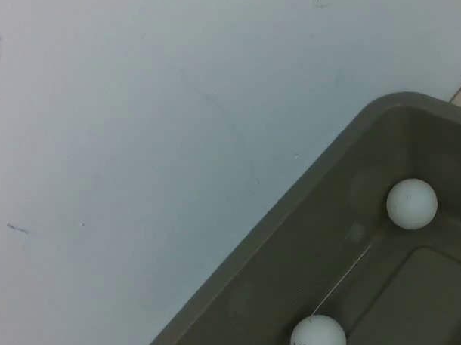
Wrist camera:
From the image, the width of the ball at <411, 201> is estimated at 3.9 centimeters.
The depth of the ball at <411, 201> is 52.2 centimeters.
